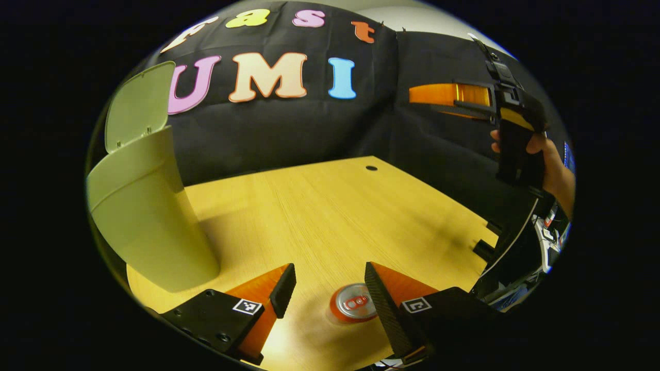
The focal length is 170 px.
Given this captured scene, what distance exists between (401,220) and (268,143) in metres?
0.625

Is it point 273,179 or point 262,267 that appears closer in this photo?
point 262,267

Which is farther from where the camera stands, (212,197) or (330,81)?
(330,81)

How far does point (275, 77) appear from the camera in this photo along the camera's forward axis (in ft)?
1.721

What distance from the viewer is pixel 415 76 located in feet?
2.086

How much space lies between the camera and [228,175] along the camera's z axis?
2.111 ft

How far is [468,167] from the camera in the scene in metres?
0.594

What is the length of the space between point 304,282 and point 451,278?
27.9cm

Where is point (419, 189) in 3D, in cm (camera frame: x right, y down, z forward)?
(29.9, 0.8, 48.8)

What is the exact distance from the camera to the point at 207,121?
0.482m

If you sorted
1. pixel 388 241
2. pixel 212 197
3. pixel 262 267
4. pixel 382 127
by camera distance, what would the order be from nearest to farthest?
pixel 262 267 < pixel 388 241 < pixel 212 197 < pixel 382 127

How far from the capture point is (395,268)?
241 millimetres

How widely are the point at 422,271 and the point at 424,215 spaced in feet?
0.617

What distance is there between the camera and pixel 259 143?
64.7 centimetres

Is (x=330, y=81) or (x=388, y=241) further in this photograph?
(x=330, y=81)

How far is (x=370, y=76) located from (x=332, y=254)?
930 millimetres

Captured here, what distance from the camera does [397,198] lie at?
1.434 ft

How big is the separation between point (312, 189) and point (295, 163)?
37.1cm

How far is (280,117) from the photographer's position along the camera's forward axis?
632mm

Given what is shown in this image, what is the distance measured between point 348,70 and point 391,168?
2.026 feet

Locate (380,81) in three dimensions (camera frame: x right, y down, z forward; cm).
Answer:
(27.8, -66.9, 69.2)

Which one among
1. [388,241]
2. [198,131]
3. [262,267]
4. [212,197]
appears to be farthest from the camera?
[198,131]

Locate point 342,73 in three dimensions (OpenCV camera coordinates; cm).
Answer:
(6.3, -65.3, 63.2)
